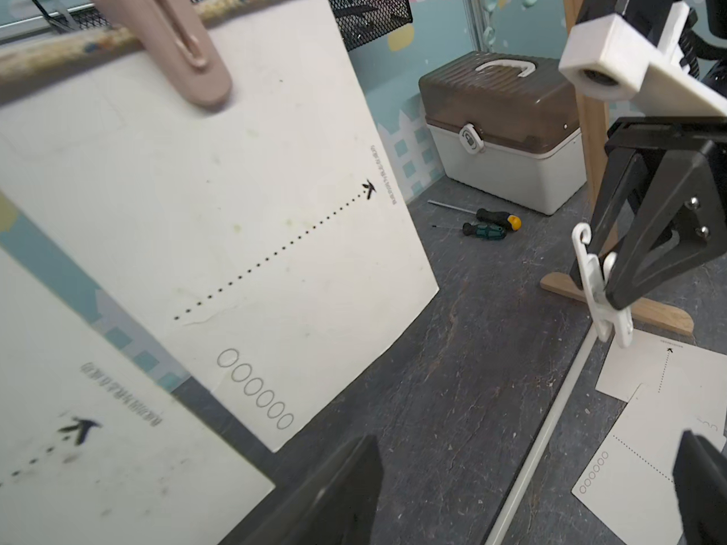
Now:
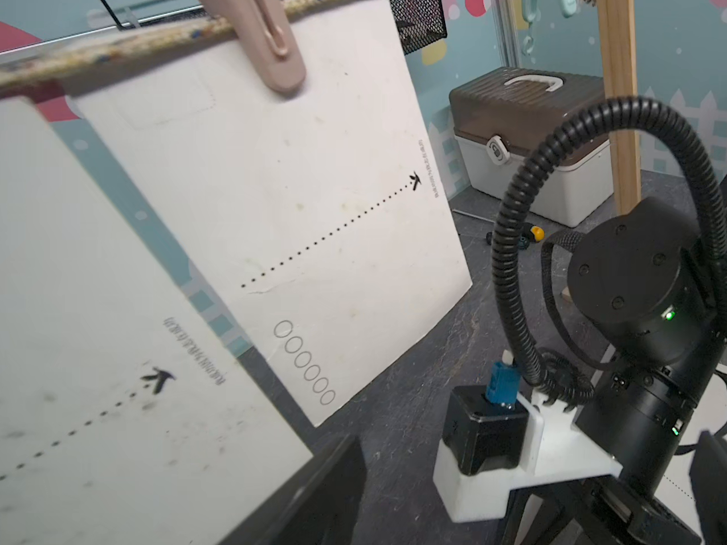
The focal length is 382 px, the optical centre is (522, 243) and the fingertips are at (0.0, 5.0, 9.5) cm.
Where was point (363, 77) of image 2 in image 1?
[301, 82]
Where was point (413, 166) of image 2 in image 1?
[366, 174]
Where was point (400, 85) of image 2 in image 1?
[345, 88]
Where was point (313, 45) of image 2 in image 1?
[238, 51]
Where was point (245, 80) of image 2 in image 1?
[160, 95]
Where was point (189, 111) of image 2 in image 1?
[93, 134]
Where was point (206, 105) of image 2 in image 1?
[114, 125]
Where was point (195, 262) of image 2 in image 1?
[116, 298]
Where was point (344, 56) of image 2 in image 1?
[277, 62]
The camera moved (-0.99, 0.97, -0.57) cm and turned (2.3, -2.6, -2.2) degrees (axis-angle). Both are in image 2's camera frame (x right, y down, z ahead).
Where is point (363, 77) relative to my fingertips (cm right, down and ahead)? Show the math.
In image 1: (301, 82)
Lens distortion: small
Corrected for the turn = (301, 82) rotated by (-2.3, 2.6, 2.2) degrees = (333, 96)
Disparity in x = 333 - 363 = -30 px
Pixels from centre = 333 - 522 = -189 px
Depth = (focal length * move right - pixels from centre * move ahead) / disparity = (382 * (-0.99) - (-189) * (-0.57)) / (-30) = (-378.18 - 107.73) / (-30) = -485.91 / (-30) = 16.2 cm
Right of the camera ≈ -6.8 cm
Down from the camera ≈ -6.6 cm
Offset = (right, down, depth) - fingertips = (-6.8, -6.6, 16.2) - (0.0, 5.0, 9.5) = (-6.8, -11.6, 6.7) cm
Between the fingers? no
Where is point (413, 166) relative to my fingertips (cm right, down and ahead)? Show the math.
In image 1: (366, 174)
Lens distortion: small
Corrected for the turn = (366, 174) rotated by (-2.3, 2.6, 2.2) degrees = (389, 185)
Disparity in x = 389 - 413 = -24 px
Pixels from centre = 389 - 522 = -133 px
Depth = (focal length * move right - pixels from centre * move ahead) / disparity = (382 * (-0.99) - (-133) * (-0.57)) / (-24) = (-378.18 - 75.81) / (-24) = -453.99 / (-24) = 18.9 cm
Right of the camera ≈ -5.4 cm
Down from the camera ≈ -3.6 cm
Offset = (right, down, depth) - fingertips = (-5.4, -3.6, 18.9) - (0.0, 5.0, 9.5) = (-5.4, -8.6, 9.4) cm
Between the fingers? no
